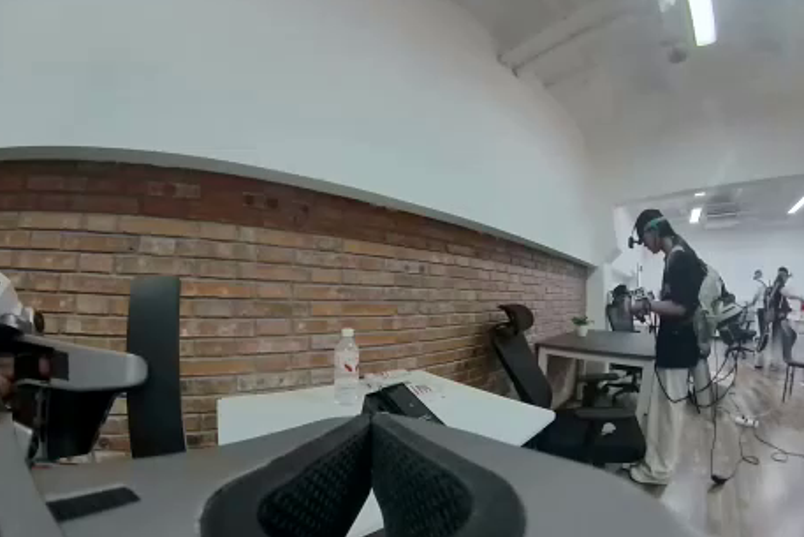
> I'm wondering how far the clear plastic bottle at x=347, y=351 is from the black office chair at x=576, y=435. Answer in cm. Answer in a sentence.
As the crow flies, the black office chair at x=576, y=435 to the clear plastic bottle at x=347, y=351 is 121.0 cm.
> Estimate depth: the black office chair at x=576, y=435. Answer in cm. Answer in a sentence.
Along the camera's viewing axis, the black office chair at x=576, y=435 is 99.7 cm out.
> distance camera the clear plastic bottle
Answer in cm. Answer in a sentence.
The distance between the lens and the clear plastic bottle is 74.5 cm.
